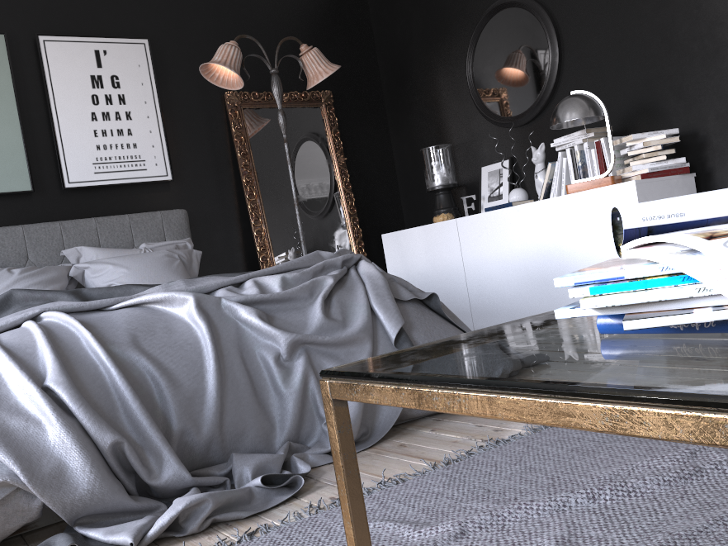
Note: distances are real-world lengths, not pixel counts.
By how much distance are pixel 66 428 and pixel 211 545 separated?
23.7 inches

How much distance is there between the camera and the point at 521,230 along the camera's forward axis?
462cm

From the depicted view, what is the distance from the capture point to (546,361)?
0.72 metres

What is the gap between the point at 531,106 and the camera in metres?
5.21

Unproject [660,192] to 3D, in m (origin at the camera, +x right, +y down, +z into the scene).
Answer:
(1.63, -0.44, 4.01)

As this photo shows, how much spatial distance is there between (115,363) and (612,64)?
11.9ft

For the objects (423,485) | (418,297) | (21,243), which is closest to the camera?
(423,485)

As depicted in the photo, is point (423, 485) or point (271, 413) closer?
point (423, 485)

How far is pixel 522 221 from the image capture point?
460 centimetres

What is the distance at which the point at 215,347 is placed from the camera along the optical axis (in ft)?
8.78

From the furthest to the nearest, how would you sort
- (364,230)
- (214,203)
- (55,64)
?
(364,230) > (214,203) > (55,64)

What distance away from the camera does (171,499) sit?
96.4 inches

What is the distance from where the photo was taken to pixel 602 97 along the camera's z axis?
187 inches

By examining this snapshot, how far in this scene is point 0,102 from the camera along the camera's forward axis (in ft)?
16.0

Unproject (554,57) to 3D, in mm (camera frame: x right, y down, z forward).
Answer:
(1293, -1463, 4966)

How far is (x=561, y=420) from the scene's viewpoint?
1.96 ft

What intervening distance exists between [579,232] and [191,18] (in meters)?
3.45

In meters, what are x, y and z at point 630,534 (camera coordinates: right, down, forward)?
(0.59, 0.57, 1.59)

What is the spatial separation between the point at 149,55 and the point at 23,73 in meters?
0.89

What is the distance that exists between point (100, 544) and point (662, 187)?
3.32 metres

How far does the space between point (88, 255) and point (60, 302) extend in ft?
6.73

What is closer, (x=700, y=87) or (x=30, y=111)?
(x=700, y=87)

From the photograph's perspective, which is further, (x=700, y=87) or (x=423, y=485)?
(x=700, y=87)
